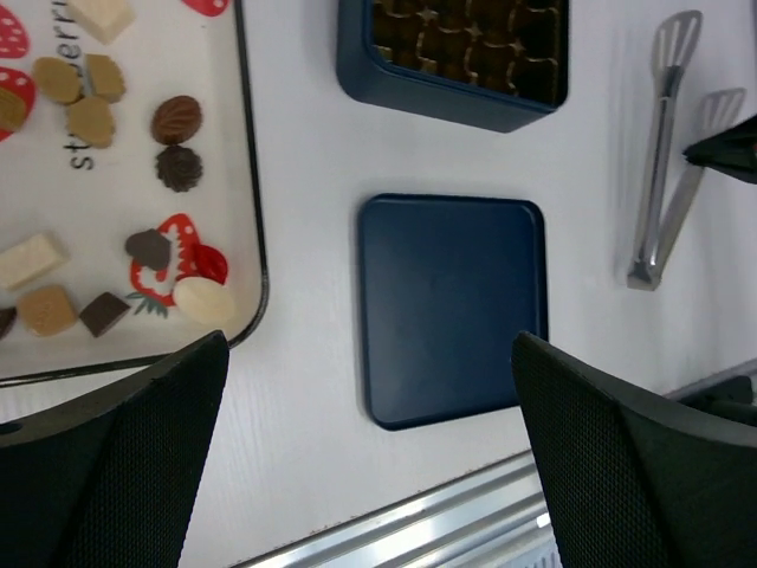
Estimate depth: the white oval chocolate seen at x=204, y=301.
a: 17.1 centimeters
b: 86.3 centimeters
c: 29.4 centimeters
d: 50.3 centimeters
Answer: c
Estimate the left/right move needed to align the gripper with the strawberry-print tray seen at x=72, y=189.
a: left 18.1 centimeters
b: right 18.1 centimeters
Answer: a
Straight-line distance, gripper fingertips to the blue lid seen at x=453, y=271?
a: 25.9 centimeters
b: 16.6 centimeters
c: 10.6 centimeters
Answer: a
how far to the dark-blue box seen at x=492, y=44 from the fingertips
a: 15.8 centimeters
b: 7.7 centimeters
c: 66.0 centimeters
d: 32.3 centimeters
Answer: d
How far do I need to slide sideways to line up with the white oval chocolate seen at x=204, y=301?
a: left 10.7 centimeters
b: right 10.7 centimeters
Answer: a
If the hand keeps moving straight where it points, how far until the fingertips are level with the strawberry-print tray seen at x=72, y=189?
a: 30.1 centimeters
b: 6.7 centimeters
c: 14.2 centimeters
Answer: c
